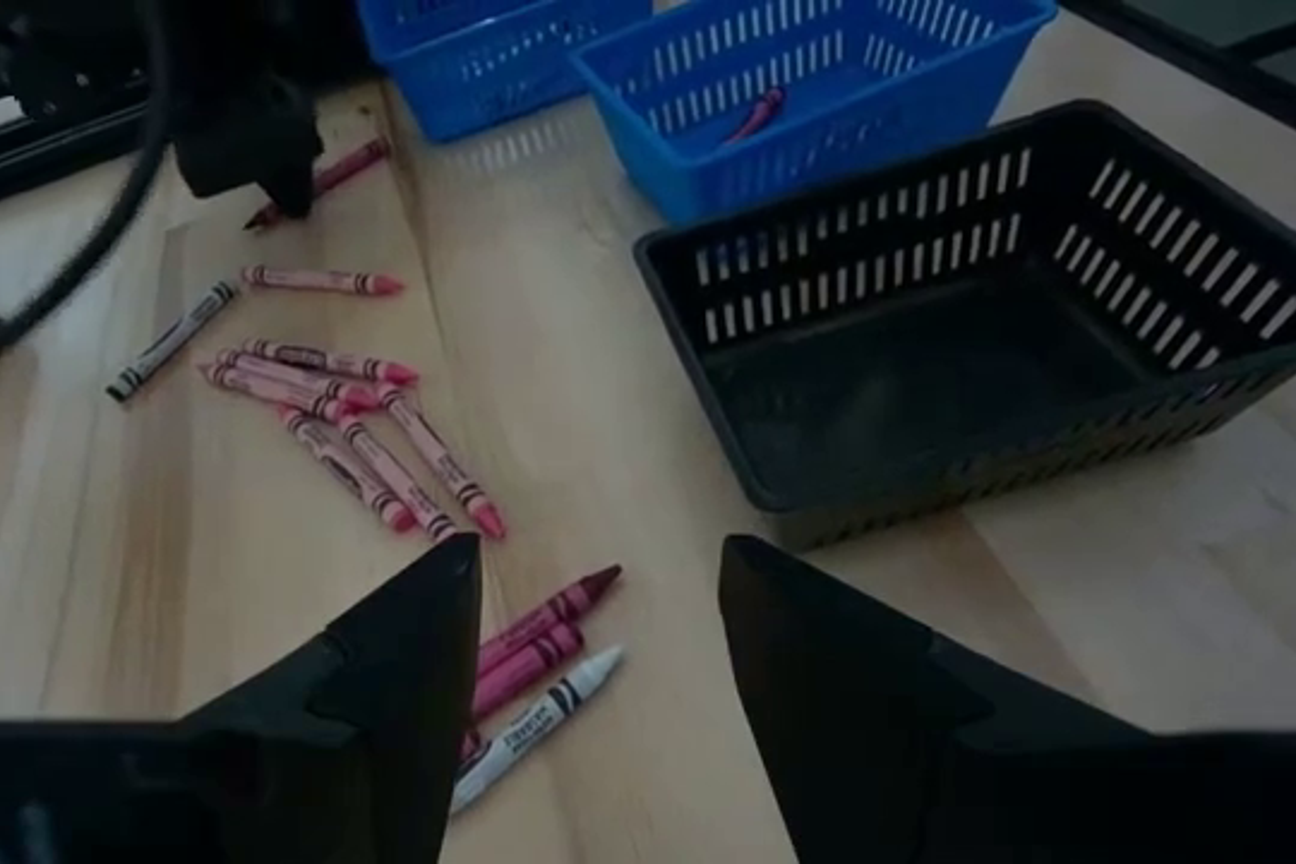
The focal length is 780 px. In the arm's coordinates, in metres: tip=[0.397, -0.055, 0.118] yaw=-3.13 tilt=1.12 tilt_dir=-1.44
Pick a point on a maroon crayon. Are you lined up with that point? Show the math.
Maroon crayon: pixel (558, 618)
Going straight down, the gripper lands at: (696, 831)
Gap right in the image ≈ -0.031 m
Gap up in the image ≈ 0.058 m
Image right, in the arm's axes = (cos(yaw), sin(yaw)) = (cos(-3.13), sin(-3.13)) = (-1.000, -0.012)
Image up, in the arm's axes = (-sin(yaw), cos(yaw)) = (0.012, -1.000)
Move = gap right · image right + gap up · image up = -0.031 · (-1.000, -0.012) + 0.058 · (0.012, -1.000) = (0.032, -0.058) m
Target = tip + move = (0.397, -0.055) + (0.032, -0.058) = (0.429, -0.113) m
Distance to move = √(0.032² + (-0.058)²) = 0.066 m
Lined up (within 0.02 m)? 0.066 ≥ 0.02, so no
